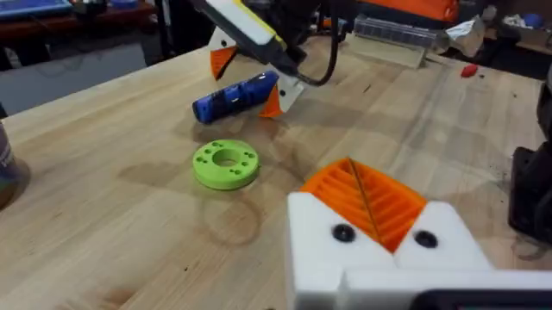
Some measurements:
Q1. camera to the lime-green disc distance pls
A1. 444 millimetres

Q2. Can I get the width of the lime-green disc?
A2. 85 millimetres

